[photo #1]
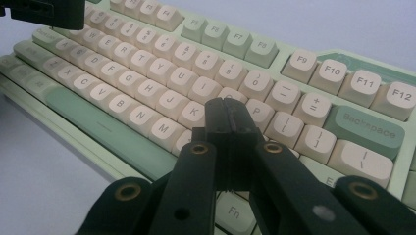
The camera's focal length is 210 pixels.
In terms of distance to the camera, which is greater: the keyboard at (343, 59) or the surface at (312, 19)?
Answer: the surface at (312, 19)
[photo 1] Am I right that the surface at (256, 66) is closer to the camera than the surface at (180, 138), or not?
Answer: no
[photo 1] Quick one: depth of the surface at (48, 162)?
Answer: around 15.7 cm
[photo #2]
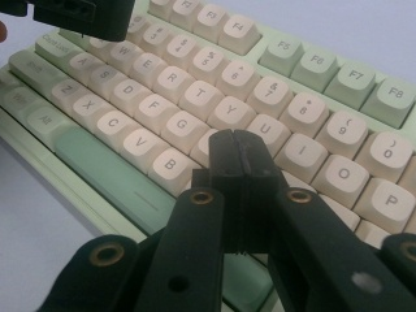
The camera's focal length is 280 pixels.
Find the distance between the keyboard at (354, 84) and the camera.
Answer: around 12.8 cm
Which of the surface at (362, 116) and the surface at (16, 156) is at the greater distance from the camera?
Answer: the surface at (16, 156)
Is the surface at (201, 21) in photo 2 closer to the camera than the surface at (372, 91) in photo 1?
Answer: no
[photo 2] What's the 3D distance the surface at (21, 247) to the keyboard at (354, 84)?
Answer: around 17.7 cm
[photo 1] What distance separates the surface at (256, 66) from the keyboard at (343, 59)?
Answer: around 5.9 cm
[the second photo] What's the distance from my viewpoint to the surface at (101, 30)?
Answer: around 12.6 cm
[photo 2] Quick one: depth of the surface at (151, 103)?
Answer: around 14.0 cm
